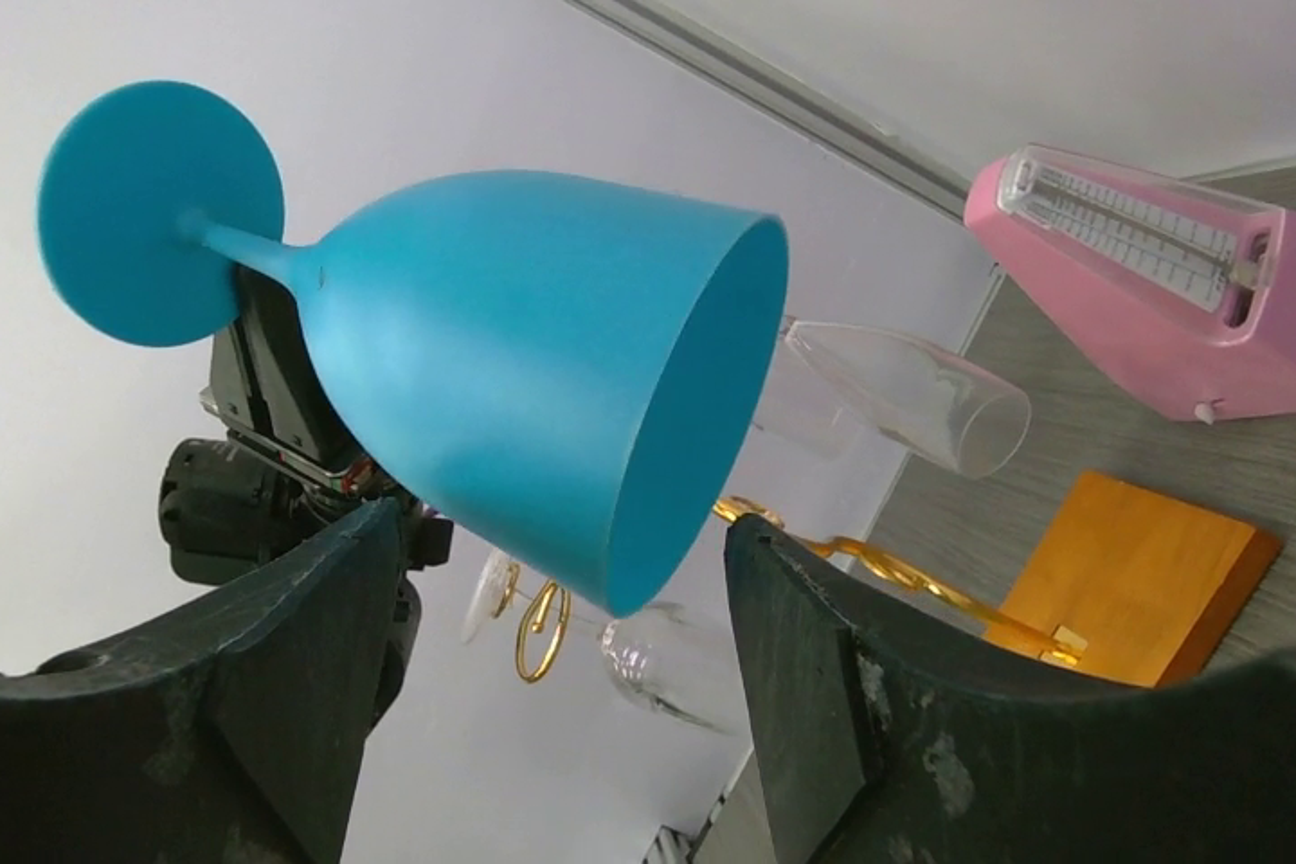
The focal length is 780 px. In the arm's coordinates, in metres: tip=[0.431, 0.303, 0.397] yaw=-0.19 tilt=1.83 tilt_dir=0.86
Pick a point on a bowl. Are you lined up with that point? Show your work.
Bowl: at (528, 360)
Where the gripper would land, going straight down: (558, 522)
Error right in the picture ~ 0.027 m, after correcting for the viewing angle (in raw pixels, the point is left of the landing spot)
Error up in the picture ~ -0.010 m, after correcting for the viewing angle (in raw pixels, the point is above the landing spot)
Picture right, in the arm's axes = (cos(yaw), sin(yaw)) = (cos(-0.19), sin(-0.19)) = (0.982, -0.189)
Picture up, in the arm's axes = (-sin(yaw), cos(yaw)) = (0.189, 0.982)
Move = error right * picture right + error up * picture up = 0.027 * (0.982, -0.189) + (-0.010) * (0.189, 0.982) = (0.025, -0.015) m
Goal = tip + move = (0.431, 0.303) + (0.025, -0.015) = (0.456, 0.288) m
Length of the move = sqrt(0.025**2 + (-0.015)**2) = 0.029 m
Lined up (within 0.02 m)? 0.029 >= 0.02, so no
